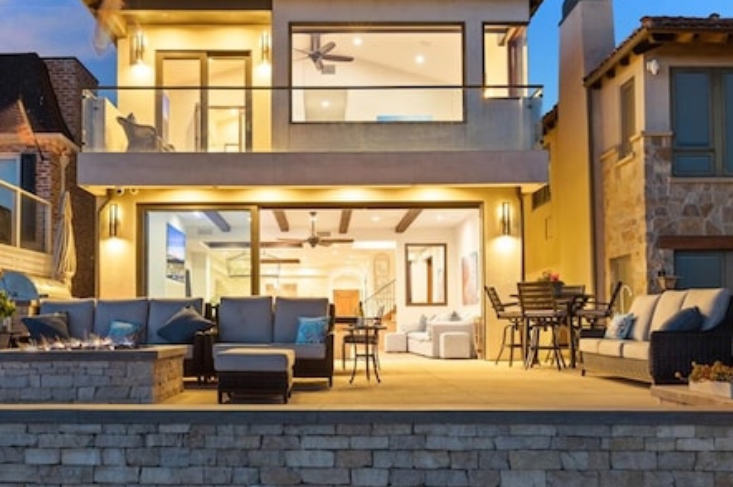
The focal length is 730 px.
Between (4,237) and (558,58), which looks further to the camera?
(558,58)

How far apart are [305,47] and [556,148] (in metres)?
5.43

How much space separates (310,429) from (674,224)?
297 inches

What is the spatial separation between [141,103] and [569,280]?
25.6 ft

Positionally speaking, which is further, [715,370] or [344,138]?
[344,138]

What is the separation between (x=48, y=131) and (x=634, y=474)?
35.1 feet

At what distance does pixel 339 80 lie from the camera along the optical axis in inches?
449

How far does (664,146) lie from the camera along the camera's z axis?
1039cm

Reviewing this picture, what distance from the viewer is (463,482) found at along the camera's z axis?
4.46m

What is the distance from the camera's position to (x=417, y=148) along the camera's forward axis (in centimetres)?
1074

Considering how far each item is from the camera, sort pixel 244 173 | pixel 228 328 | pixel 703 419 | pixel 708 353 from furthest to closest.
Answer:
pixel 244 173
pixel 228 328
pixel 708 353
pixel 703 419

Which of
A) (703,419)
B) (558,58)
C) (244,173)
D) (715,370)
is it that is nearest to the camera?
(703,419)

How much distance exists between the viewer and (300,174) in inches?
413

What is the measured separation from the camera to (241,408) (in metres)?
4.62

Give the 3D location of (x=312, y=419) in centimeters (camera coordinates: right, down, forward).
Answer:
(-34, 110, 451)

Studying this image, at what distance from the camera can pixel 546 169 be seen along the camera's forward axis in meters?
10.7

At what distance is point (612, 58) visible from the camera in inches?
434

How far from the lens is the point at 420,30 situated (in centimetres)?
1148

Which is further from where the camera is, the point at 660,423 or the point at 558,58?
the point at 558,58

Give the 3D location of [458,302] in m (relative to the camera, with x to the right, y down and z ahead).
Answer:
(1.80, 1.16, 14.46)

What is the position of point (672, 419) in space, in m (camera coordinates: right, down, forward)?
(1.83, 1.06, 4.45)

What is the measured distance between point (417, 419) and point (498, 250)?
6.87 metres

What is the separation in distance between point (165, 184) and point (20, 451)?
6321 millimetres
